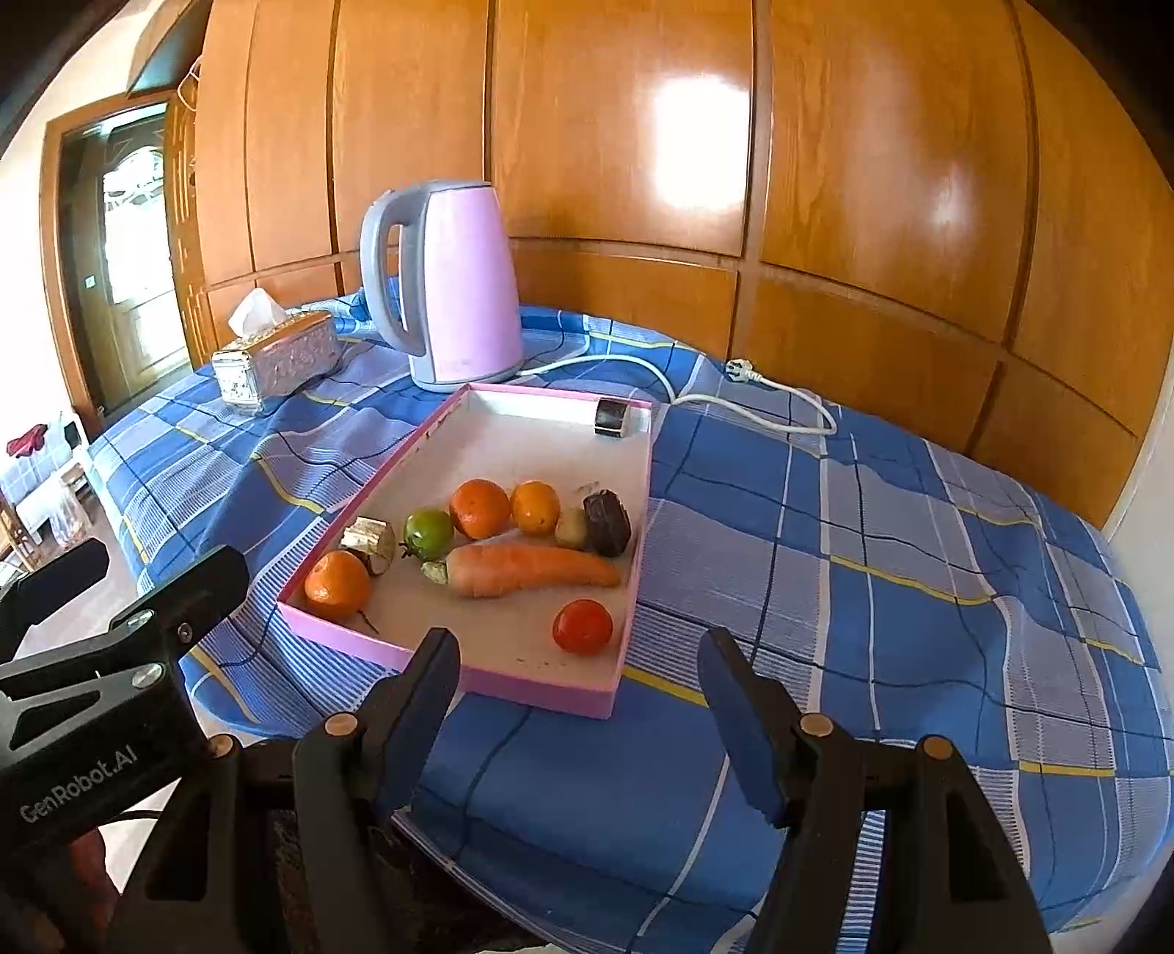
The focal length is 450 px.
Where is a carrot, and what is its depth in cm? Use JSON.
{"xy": [531, 569], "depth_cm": 25.1}
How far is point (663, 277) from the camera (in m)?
0.539
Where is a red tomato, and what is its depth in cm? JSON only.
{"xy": [582, 627], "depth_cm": 22.2}
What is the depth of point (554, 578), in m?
0.256
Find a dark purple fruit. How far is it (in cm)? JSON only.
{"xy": [608, 521], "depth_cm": 26.9}
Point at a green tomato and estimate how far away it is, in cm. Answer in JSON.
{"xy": [430, 533], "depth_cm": 26.4}
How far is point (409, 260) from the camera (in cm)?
39.9
